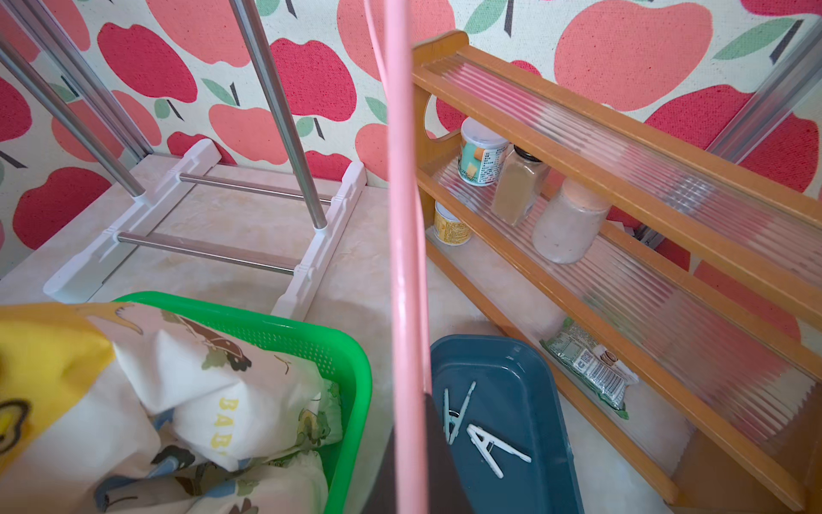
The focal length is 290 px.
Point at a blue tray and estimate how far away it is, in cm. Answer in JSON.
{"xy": [515, 400], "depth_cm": 39.6}
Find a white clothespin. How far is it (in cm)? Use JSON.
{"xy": [480, 437], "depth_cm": 36.9}
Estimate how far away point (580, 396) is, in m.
0.382
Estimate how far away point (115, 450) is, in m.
0.155
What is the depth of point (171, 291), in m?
0.494
